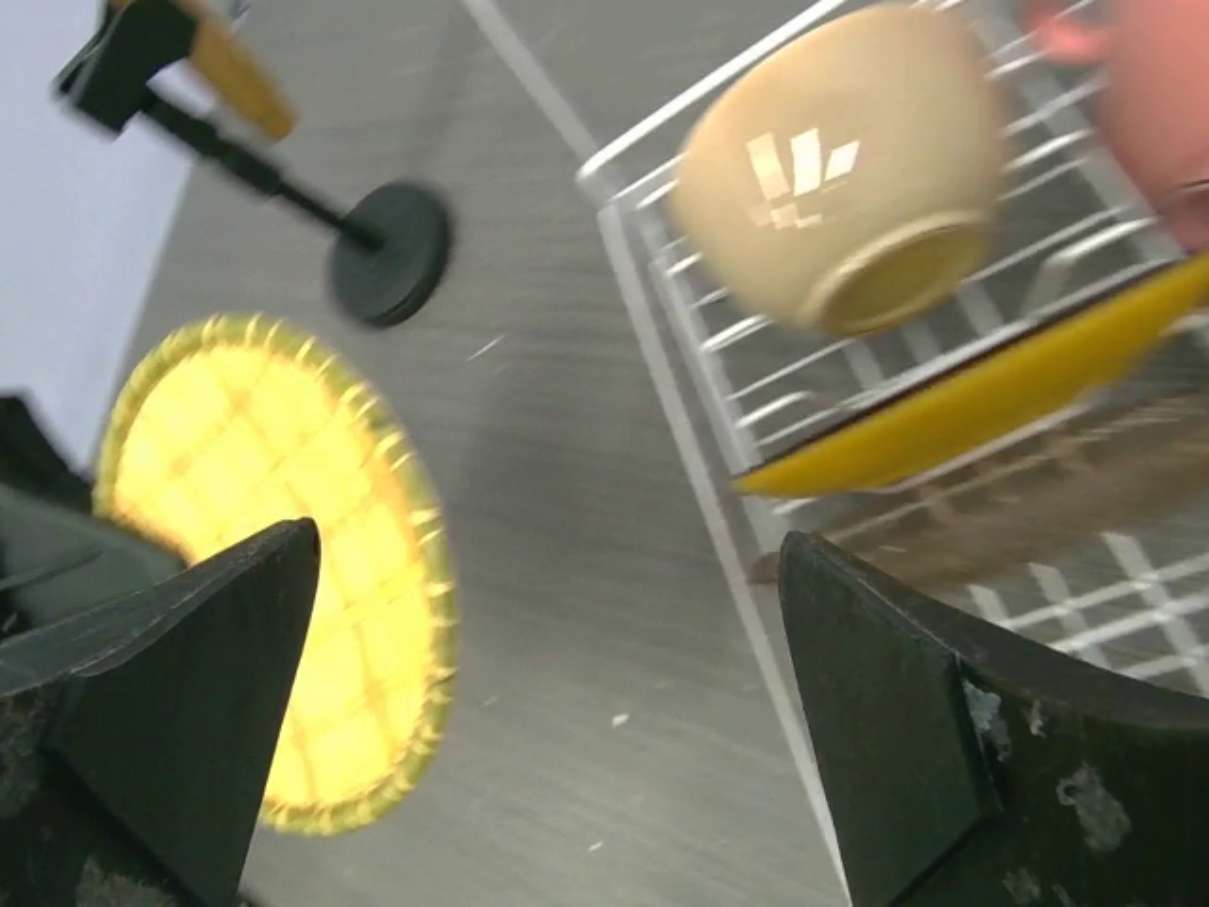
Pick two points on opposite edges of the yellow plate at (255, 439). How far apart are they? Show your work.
Real span ≈ 16.8 cm
Opposite edges: (178, 333), (415, 781)
Span in pixels = √((415 − 178)² + (781 − 333)²) = 507 px
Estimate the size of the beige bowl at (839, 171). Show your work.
Real span ≈ 9.8 cm
Opposite edges: (775, 54), (938, 299)
Span in pixels = √((938 − 775)² + (299 − 54)²) = 294 px
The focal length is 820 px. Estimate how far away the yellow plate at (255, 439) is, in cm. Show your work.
Distance from the camera = focal length × real span ÷ span in pixels = 820 × 16.8 ÷ 507 = 27.2 cm
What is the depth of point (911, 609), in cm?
10.3
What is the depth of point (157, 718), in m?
0.092
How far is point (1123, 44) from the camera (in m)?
0.249
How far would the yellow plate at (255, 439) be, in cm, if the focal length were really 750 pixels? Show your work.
Distance from the camera = focal length × real span ÷ span in pixels = 750 × 16.8 ÷ 507 = 24.9 cm
